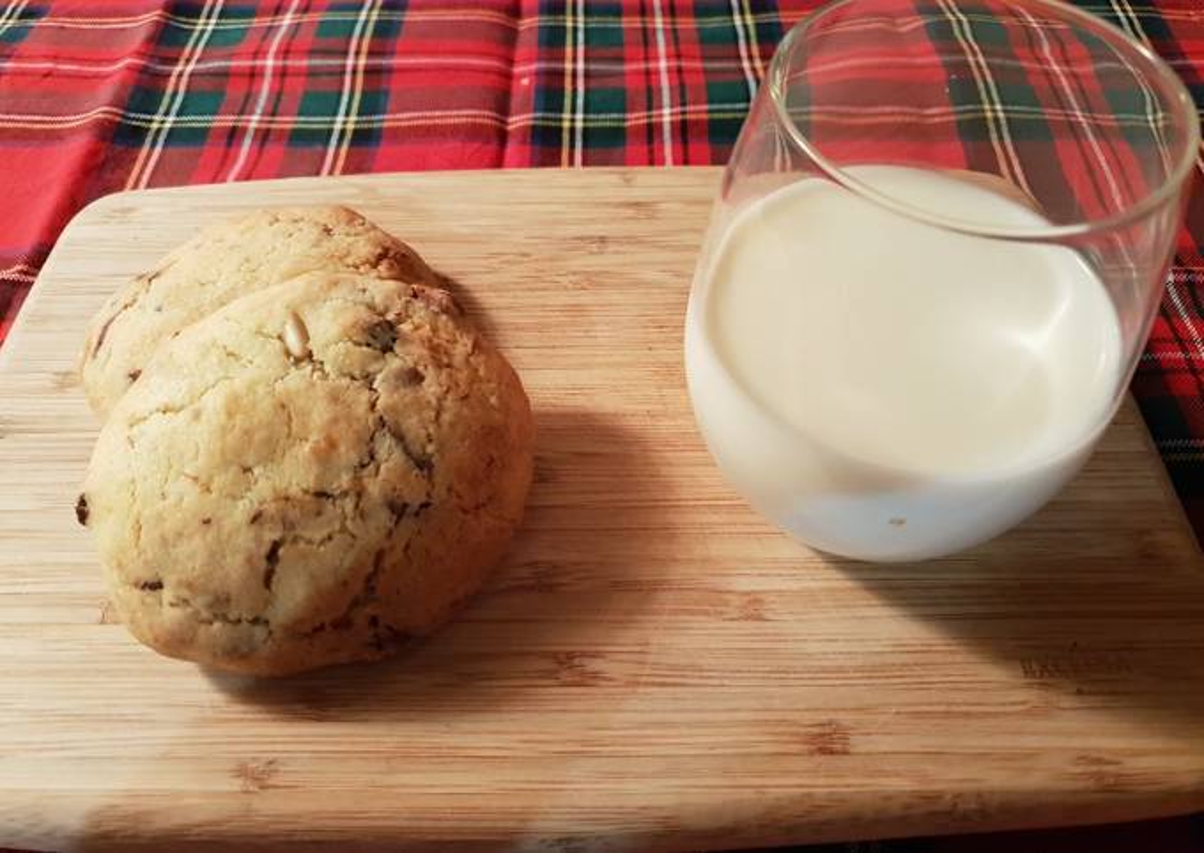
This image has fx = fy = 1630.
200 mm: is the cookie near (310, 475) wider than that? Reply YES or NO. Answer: NO
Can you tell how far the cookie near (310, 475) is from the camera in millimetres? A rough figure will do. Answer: 318
